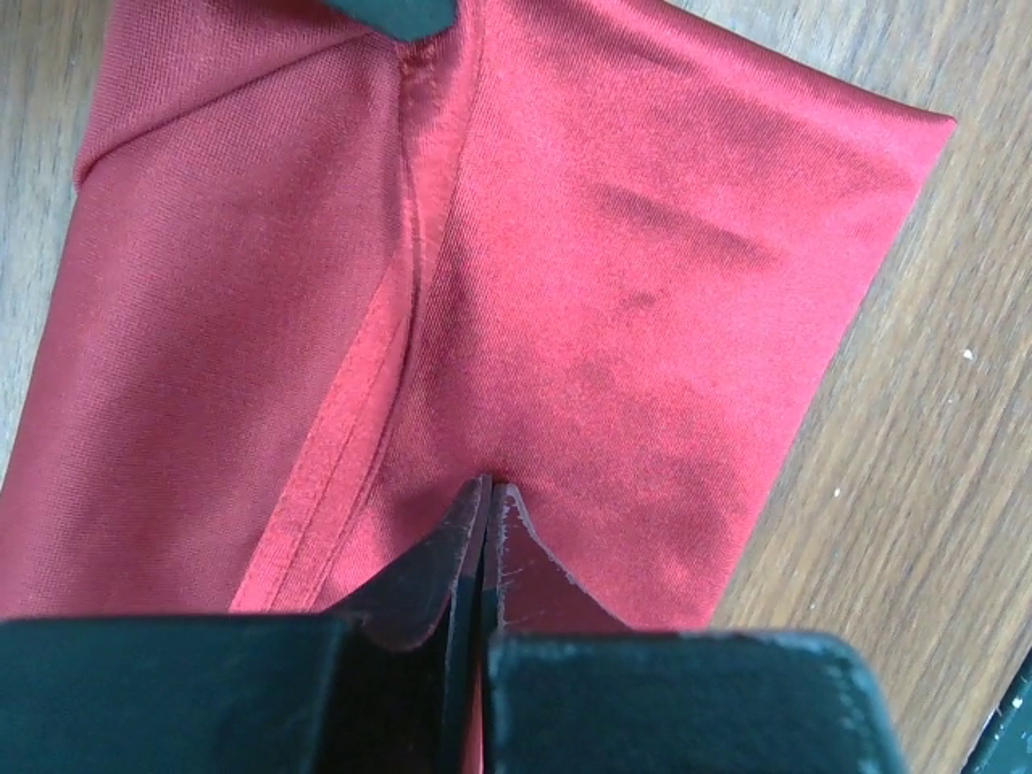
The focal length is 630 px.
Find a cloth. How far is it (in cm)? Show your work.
Pixel: (557, 245)
Edge pixels: (52, 303), (850, 317)
Apparent size = √((850 − 52)² + (317 − 303)²) = 798 px
Physical size ≈ 17.4 cm
Distance from the camera = focal length × physical size / apparent size = 630 × 17.4 / 798 = 13.7 cm
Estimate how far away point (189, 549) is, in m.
0.137
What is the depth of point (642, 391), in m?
0.148
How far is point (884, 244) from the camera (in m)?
0.148
